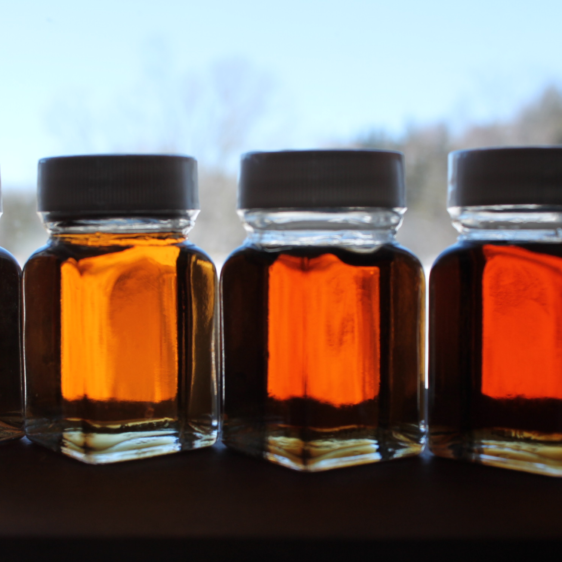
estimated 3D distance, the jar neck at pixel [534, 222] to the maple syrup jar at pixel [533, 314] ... 2.2 cm.
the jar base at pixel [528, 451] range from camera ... 25.1 cm.
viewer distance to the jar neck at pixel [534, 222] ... 25.5 cm.
